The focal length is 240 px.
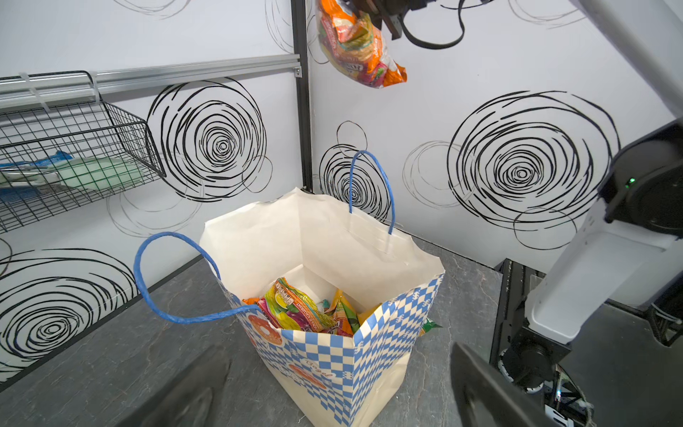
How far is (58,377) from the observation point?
0.43 metres

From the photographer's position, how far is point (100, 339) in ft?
1.60

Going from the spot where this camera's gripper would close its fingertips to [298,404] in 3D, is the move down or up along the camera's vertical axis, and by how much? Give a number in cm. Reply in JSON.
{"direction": "down", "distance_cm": 22.5}

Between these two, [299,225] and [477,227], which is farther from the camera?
[477,227]

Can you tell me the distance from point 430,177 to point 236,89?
58.7cm

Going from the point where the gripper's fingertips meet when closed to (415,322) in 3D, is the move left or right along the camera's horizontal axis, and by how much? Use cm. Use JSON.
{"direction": "right", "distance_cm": 10.5}

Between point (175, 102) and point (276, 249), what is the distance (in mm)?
400

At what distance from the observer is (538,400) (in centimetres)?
41.3

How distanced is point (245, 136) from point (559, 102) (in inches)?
29.85

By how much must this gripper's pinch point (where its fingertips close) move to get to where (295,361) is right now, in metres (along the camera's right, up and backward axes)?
(-0.046, -0.094, -0.162)

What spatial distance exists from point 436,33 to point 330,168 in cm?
50.3

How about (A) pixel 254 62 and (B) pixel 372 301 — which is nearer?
(B) pixel 372 301

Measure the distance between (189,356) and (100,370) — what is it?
0.16 metres

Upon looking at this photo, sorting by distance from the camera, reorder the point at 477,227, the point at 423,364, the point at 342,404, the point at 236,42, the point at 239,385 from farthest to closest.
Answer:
the point at 477,227 → the point at 236,42 → the point at 423,364 → the point at 239,385 → the point at 342,404

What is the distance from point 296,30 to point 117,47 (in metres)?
0.46

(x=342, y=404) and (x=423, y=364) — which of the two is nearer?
(x=342, y=404)

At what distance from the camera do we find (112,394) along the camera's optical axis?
0.41m

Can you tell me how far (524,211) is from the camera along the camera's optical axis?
600mm

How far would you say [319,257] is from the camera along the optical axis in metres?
0.49

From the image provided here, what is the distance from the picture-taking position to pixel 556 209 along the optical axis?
562mm

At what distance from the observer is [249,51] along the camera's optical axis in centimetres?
62.8

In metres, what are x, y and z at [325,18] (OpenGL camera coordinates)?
(-0.016, 0.216, -0.277)

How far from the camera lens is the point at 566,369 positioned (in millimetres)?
463

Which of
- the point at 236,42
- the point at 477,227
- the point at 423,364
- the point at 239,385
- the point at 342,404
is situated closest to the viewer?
the point at 342,404

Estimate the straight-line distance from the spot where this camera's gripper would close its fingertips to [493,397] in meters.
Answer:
0.05

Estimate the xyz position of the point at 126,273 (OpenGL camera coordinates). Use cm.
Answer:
(-50.7, -12.4, -56.6)

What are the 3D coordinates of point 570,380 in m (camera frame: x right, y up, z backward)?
(0.431, -0.284, -0.443)
